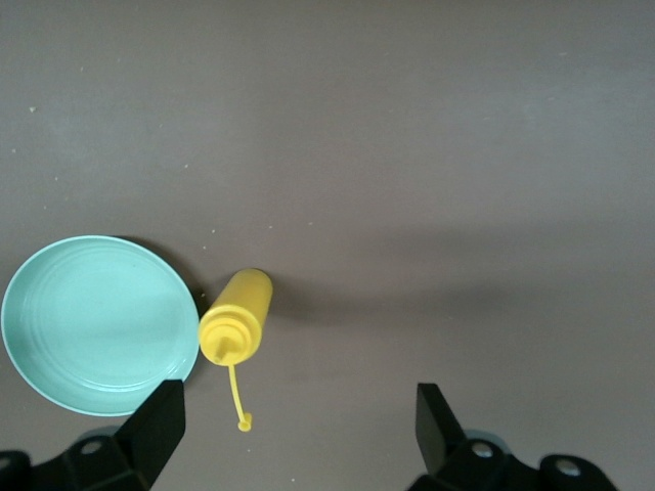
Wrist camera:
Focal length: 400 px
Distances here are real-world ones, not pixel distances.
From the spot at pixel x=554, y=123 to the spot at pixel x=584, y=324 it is 239 mm.
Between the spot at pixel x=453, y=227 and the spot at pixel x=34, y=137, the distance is 444 mm.
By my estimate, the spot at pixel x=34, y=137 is 394 mm from the camera.
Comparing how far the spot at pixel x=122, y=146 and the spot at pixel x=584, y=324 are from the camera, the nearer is the spot at pixel x=122, y=146.
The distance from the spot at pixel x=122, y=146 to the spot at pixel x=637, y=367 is 646 mm.
